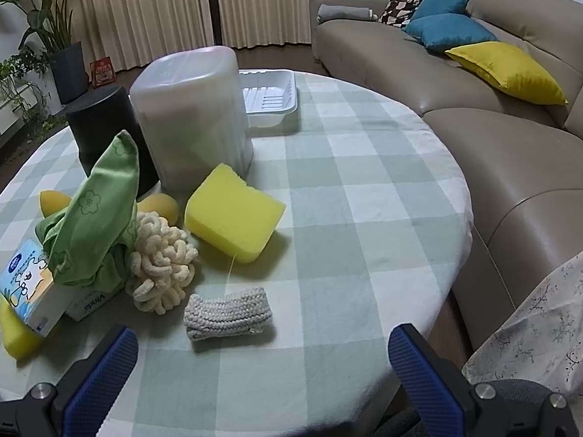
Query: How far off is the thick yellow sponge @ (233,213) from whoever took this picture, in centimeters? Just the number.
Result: 21.6
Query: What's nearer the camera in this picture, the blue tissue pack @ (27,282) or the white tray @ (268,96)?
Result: blue tissue pack
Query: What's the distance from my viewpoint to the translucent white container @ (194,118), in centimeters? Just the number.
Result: 23.2
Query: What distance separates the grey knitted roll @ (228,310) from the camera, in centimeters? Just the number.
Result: 18.0
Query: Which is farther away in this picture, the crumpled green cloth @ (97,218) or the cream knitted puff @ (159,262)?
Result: cream knitted puff
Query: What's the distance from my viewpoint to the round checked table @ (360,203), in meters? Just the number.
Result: 0.264
